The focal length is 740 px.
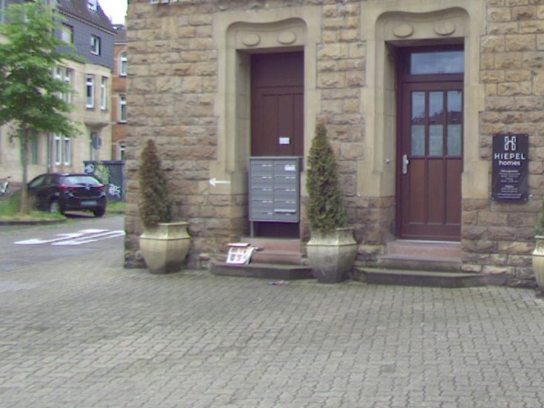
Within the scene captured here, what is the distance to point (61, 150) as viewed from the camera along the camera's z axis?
49105mm

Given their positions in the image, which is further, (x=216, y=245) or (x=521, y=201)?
(x=216, y=245)

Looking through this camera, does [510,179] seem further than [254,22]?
No

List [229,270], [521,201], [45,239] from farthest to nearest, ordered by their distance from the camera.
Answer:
[45,239] → [229,270] → [521,201]

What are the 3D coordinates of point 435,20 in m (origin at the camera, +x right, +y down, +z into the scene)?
(2.05, -2.26, 9.20)

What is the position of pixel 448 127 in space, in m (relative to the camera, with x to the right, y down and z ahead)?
(2.35, -0.99, 9.75)

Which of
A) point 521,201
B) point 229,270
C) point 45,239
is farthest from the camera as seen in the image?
point 45,239

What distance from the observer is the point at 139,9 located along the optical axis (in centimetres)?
1139

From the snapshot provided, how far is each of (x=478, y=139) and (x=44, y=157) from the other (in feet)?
135

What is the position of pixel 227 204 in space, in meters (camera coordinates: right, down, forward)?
(-0.59, 0.00, 10.75)

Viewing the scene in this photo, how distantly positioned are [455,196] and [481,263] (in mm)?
1144

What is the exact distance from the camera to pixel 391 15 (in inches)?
373

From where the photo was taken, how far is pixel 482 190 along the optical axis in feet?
29.2

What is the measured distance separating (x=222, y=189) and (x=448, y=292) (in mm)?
3769

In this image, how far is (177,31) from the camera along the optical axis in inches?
436

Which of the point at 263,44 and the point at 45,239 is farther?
the point at 45,239

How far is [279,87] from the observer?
10.9m

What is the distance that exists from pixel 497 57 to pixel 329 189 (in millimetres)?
2618

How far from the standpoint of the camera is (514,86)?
8618 mm

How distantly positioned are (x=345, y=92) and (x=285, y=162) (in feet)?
4.44

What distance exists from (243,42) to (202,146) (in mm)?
1531

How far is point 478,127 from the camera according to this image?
8.88 meters

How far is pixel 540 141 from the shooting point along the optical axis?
8.46m
